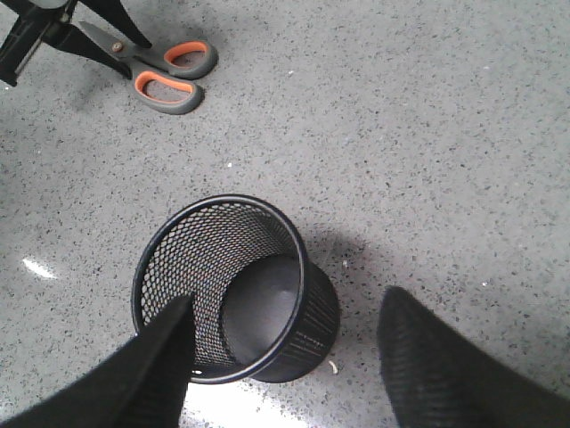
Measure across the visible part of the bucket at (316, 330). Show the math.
True span ≈ 12.1 cm
Edges: (160, 228), (314, 367)
Span in pixels = sqrt((314 - 160)^2 + (367 - 228)^2) = 207 px
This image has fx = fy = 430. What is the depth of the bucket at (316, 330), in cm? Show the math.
Distance from the camera = focal length * true span / span in pixels = 430 * 12.1 / 207 = 25.1 cm
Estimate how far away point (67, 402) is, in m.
0.068
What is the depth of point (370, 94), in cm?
33.9
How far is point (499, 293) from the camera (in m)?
0.257
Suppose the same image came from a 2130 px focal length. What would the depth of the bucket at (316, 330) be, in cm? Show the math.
Distance from the camera = focal length * true span / span in pixels = 2130 * 12.1 / 207 = 124.5 cm
